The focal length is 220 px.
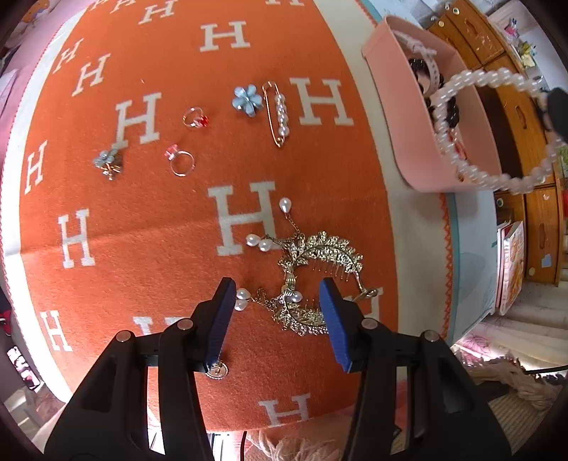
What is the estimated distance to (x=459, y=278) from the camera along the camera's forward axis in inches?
7.52

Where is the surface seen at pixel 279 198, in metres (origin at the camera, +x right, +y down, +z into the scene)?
(-0.001, -0.020, 0.156)

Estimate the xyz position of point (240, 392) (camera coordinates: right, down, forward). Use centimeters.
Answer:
(-3.4, 14.2, 14.5)

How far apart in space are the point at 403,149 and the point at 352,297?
5.27 inches

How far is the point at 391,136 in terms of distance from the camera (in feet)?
0.566

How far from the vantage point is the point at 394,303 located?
175mm

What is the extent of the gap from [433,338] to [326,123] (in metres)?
0.168

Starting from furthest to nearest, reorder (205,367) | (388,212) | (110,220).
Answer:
(388,212)
(110,220)
(205,367)

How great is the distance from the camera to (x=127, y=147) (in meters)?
0.133

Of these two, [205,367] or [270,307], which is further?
[270,307]

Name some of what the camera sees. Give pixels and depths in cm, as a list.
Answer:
- orange blanket (159, 220): 13.8 cm
- pearl pin (279, 113): 15.5 cm
- tray (401, 117): 15.3 cm
- gold button (217, 371): 14.0 cm

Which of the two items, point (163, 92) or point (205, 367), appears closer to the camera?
point (205, 367)

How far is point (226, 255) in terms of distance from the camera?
0.483 ft

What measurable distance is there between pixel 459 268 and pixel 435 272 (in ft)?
0.170

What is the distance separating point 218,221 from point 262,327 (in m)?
0.085

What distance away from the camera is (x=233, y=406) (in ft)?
0.469

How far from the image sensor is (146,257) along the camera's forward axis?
0.135 m

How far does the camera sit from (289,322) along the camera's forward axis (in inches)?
6.04
